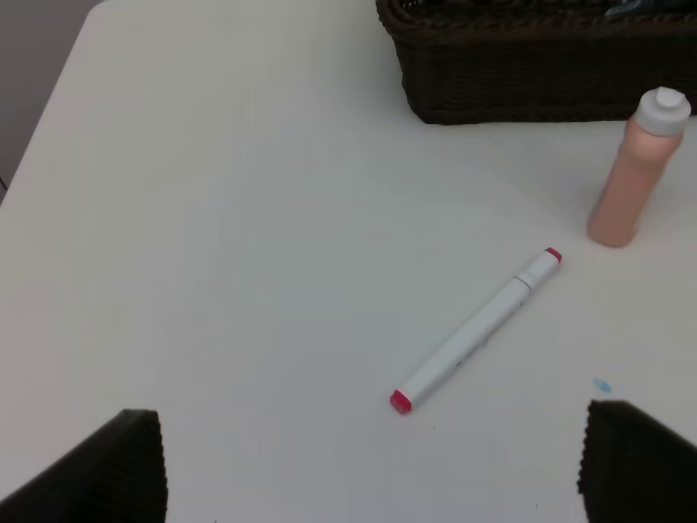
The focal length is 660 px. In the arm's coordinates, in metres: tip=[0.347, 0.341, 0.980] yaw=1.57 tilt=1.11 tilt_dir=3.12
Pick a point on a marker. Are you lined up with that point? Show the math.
Marker: at (477, 330)
Spot straight below the gripper: below the image
Offset right in the image ≈ 0.075 m
Offset up in the image ≈ 0.160 m
Image right, in the arm's axes = (cos(yaw), sin(yaw)) = (cos(1.57), sin(1.57)) = (0.001, 1.000)
Image up, in the arm's axes = (-sin(yaw), cos(yaw)) = (-1.000, 0.001)
Move = offset right × image right + offset up × image up = 0.075 × (0.001, 1.000) + 0.160 × (-1.000, 0.001) = (-0.160, 0.075) m
Goal = tip + move = (0.347, 0.341) + (-0.160, 0.075) = (0.187, 0.416) m
Distance to move = √((-0.160)² + 0.075²) = 0.177 m
Lined up (within 0.02 m)? 0.177 ≥ 0.02, so no
